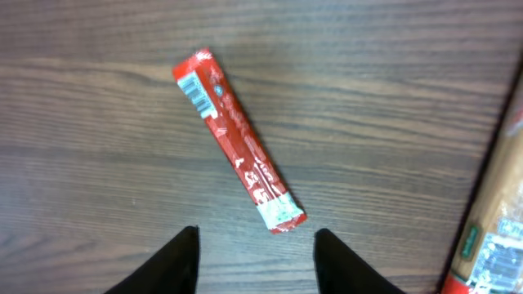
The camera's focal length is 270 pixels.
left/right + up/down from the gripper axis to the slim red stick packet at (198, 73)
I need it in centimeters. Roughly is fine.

Left: 4 centimetres, up: 4 centimetres

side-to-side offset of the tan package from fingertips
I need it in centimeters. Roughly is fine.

Right: 17 centimetres

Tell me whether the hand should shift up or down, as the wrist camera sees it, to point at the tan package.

Down

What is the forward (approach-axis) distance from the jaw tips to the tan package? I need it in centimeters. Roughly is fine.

7 centimetres

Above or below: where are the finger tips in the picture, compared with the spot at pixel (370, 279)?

Above

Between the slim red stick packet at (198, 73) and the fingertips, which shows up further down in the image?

The fingertips

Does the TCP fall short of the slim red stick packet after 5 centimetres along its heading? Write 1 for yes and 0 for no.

1

